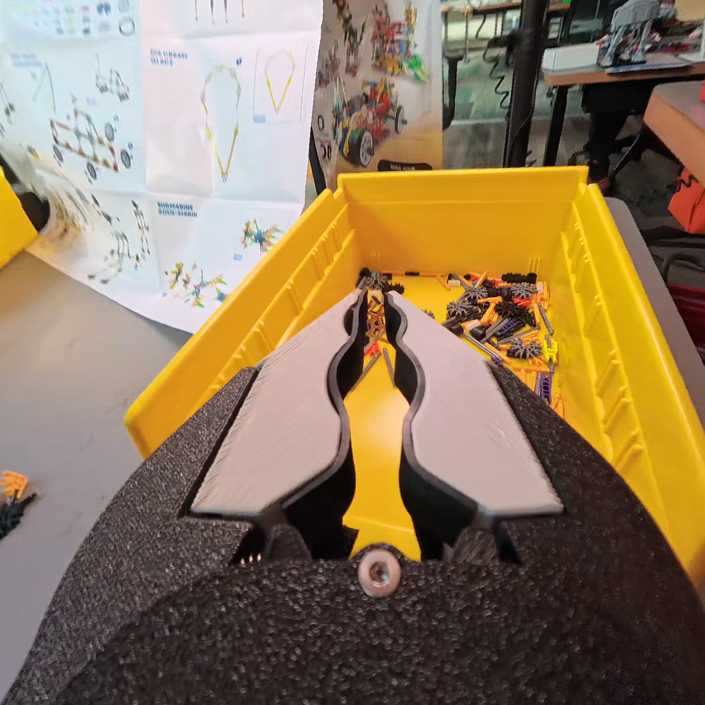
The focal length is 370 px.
From where the picture was taken, the yellow bin at column 464, row 217 is about 0.33 metres away.
The z-distance from the camera to point column 370, row 390 is 0.28 metres.
The estimated depth of point column 545, row 199 from the camera is 0.30 metres.
The depth of point column 248, row 499 is 0.07 metres.
Point column 155, row 338 has a depth from the camera of 0.38 metres.
The z-distance from the camera to point column 625, row 101 is 1.25 metres.
